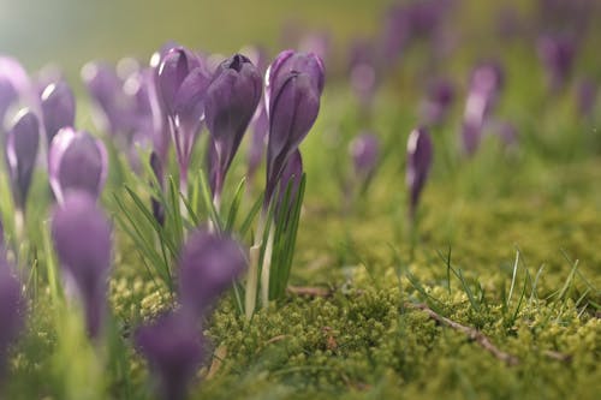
**Would the dark purple bud at 84,252 make it through a 30 mm-wide passage? Return a boolean.**
true

**What's the distance from my viewpoint to the dark purple bud at 84,252? Answer in millimeters.**
295 mm

**What is the real-world size of the dark purple bud at 84,252 at its longest? Answer in millimeters.**
40 mm

**Does the purple crocus flower at 290,107 fit in 40 mm of space side to side? Return a boolean.**
true

**What is the longest dimension of the purple crocus flower at 290,107? Answer in millimeters.**
55 mm

**What distance separates the purple crocus flower at 290,107 from the camera? Answer in millimeters.**
374 mm

